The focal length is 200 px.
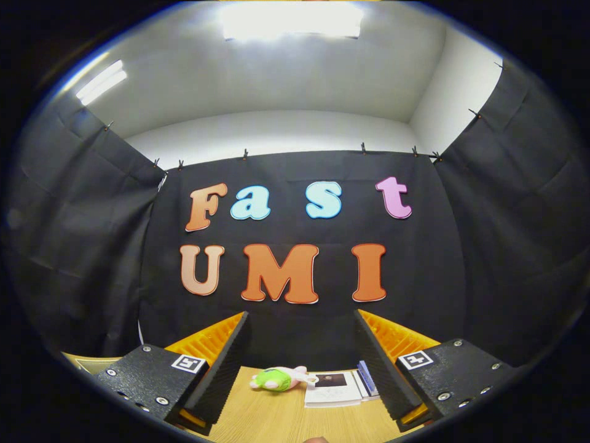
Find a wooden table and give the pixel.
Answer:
[278,418]

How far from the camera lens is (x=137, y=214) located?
1.07m

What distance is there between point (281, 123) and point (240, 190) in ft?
4.30

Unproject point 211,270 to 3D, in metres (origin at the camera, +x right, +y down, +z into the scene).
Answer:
(-0.442, 0.289, 0.964)

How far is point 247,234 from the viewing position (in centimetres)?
105.0

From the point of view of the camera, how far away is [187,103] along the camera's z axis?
72.67 inches

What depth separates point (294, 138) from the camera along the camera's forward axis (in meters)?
1.85

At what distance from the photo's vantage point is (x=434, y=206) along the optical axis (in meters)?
0.98

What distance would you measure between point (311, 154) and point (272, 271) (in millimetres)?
910

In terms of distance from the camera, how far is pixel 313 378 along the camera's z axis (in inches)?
16.55

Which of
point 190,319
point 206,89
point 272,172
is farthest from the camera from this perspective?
point 206,89

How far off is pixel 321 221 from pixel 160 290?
1025mm

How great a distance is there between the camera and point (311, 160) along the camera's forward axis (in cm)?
128.0

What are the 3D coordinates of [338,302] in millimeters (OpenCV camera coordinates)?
(194, 412, 816)

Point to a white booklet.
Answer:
(332, 388)

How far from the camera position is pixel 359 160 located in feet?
4.10

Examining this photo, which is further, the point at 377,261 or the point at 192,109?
the point at 192,109

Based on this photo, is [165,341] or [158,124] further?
[158,124]

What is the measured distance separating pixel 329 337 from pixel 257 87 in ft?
8.66
